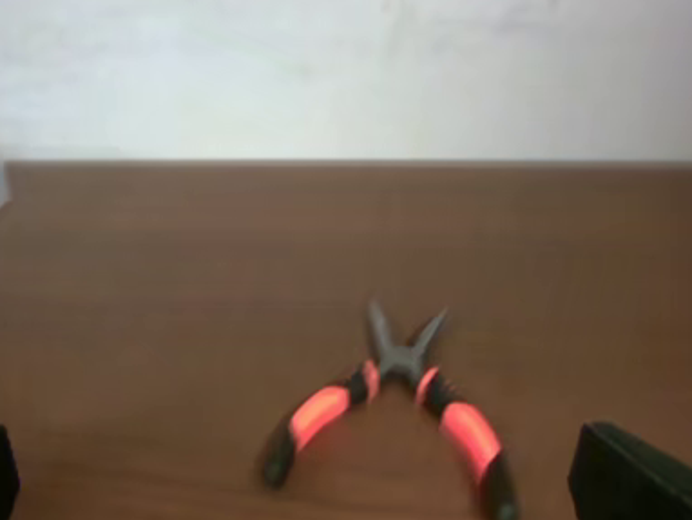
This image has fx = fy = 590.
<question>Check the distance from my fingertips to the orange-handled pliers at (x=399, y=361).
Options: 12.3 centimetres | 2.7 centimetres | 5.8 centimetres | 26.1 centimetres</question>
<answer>26.1 centimetres</answer>
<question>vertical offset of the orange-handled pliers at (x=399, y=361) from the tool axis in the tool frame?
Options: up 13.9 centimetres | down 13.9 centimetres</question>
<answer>down 13.9 centimetres</answer>
